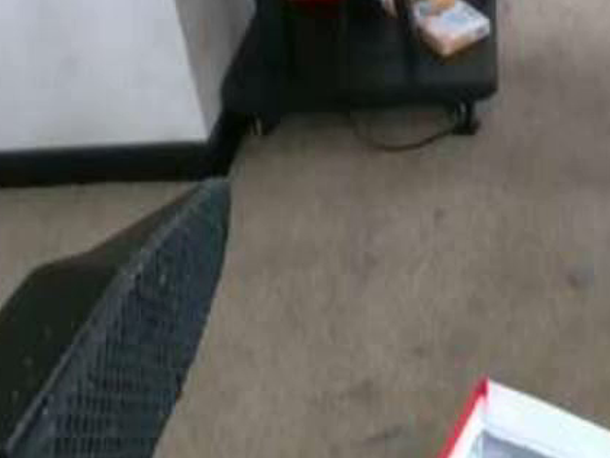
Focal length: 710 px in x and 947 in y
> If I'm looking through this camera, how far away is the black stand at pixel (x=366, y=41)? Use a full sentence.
From the lens, the black stand at pixel (x=366, y=41) is about 112.9 cm away.
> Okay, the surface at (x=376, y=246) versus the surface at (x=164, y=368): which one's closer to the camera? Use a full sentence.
The surface at (x=376, y=246) and the surface at (x=164, y=368) differ in depth, and the closer of them is the surface at (x=164, y=368).
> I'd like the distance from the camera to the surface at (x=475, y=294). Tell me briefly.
The scene depth at the surface at (x=475, y=294) is 84.5 cm.
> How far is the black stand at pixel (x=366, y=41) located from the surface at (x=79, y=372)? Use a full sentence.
The segment joining the black stand at pixel (x=366, y=41) and the surface at (x=79, y=372) has a length of 108.5 cm.
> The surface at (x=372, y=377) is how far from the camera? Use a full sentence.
Relative to the camera, the surface at (x=372, y=377) sits at a depth of 79.9 cm.
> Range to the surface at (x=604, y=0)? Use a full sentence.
The range from the camera to the surface at (x=604, y=0) is 124.4 cm.
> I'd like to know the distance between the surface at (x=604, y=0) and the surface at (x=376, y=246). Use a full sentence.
The real-world distance between the surface at (x=604, y=0) and the surface at (x=376, y=246) is approximately 65.7 cm.
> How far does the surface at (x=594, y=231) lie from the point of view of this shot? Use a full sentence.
The picture puts the surface at (x=594, y=231) at a depth of 86.8 cm.
